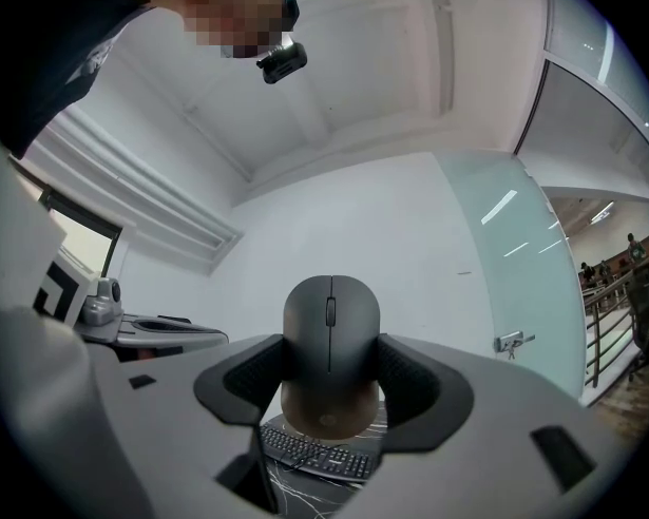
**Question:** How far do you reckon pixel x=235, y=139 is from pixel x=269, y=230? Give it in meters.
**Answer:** 1.50 meters.

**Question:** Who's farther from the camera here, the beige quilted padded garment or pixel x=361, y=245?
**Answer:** This photo doesn't show any beige quilted padded garment.

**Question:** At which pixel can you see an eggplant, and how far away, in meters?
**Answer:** The camera can't see the eggplant from here.

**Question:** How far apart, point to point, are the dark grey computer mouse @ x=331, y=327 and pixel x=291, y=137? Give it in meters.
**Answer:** 2.31 meters.

